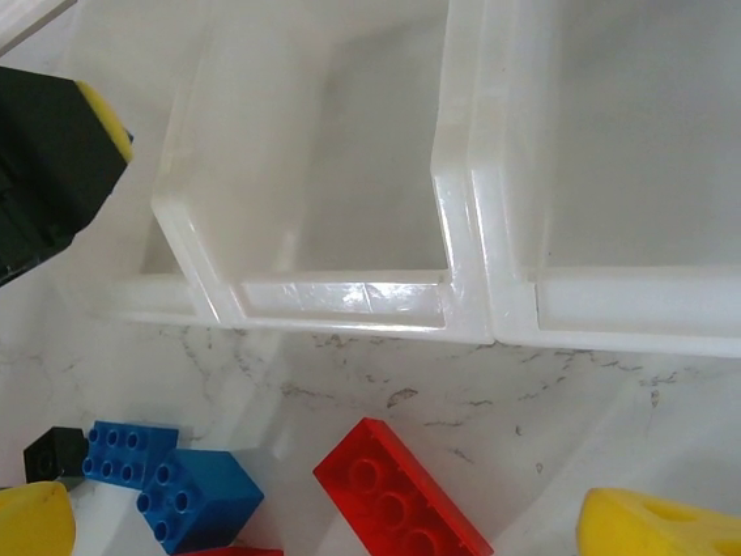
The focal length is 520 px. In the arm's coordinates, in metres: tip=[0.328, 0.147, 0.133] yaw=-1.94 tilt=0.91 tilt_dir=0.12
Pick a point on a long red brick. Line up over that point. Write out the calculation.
Long red brick: pixel (408, 520)
Where the gripper would land: (494, 504)
Error right in the picture ≈ -0.026 m
Error up in the picture ≈ -0.005 m
Picture right, in the arm's axes = (cos(yaw), sin(yaw)) = (cos(-1.94), sin(-1.94)) = (-0.361, -0.933)
Picture up, in the arm's axes = (-sin(yaw), cos(yaw)) = (0.933, -0.361)
Move = error right × picture right + error up × picture up = -0.026 × (-0.361, -0.933) + (-0.005) × (0.933, -0.361) = (0.005, 0.026) m
Goal = tip + move = (0.328, 0.147) + (0.005, 0.026) = (0.333, 0.173) m
Length of the move = √(0.005² + 0.026²) = 0.026 m
Already lined up (within 0.02 m)? 0.026 ≥ 0.02, so no
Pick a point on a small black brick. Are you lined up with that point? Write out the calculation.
Small black brick: pixel (55, 454)
Where the gripper would land: (494, 504)
Error right in the picture ≈ -0.236 m
Error up in the picture ≈ 0.026 m
Picture right, in the arm's axes = (cos(yaw), sin(yaw)) = (cos(-1.94), sin(-1.94)) = (-0.361, -0.933)
Picture up, in the arm's axes = (-sin(yaw), cos(yaw)) = (0.933, -0.361)
Move = error right × picture right + error up × picture up = -0.236 × (-0.361, -0.933) + 0.026 × (0.933, -0.361) = (0.109, 0.211) m
Goal = tip + move = (0.328, 0.147) + (0.109, 0.211) = (0.437, 0.358) m
Length of the move = √(0.109² + 0.211²) = 0.237 m
Lined up (within 0.02 m)? 0.237 ≥ 0.02, so no
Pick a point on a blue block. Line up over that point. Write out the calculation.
Blue block: pixel (208, 496)
Where the gripper would land: (494, 504)
Error right in the picture ≈ -0.105 m
Error up in the picture ≈ 0.003 m
Picture right, in the arm's axes = (cos(yaw), sin(yaw)) = (cos(-1.94), sin(-1.94)) = (-0.361, -0.933)
Picture up, in the arm's axes = (-sin(yaw), cos(yaw)) = (0.933, -0.361)
Move = error right × picture right + error up × picture up = -0.105 × (-0.361, -0.933) + 0.003 × (0.933, -0.361) = (0.041, 0.097) m
Goal = tip + move = (0.328, 0.147) + (0.041, 0.097) = (0.369, 0.244) m
Length of the move = √(0.041² + 0.097²) = 0.105 m
Already lined up (within 0.02 m)? 0.105 ≥ 0.02, so no
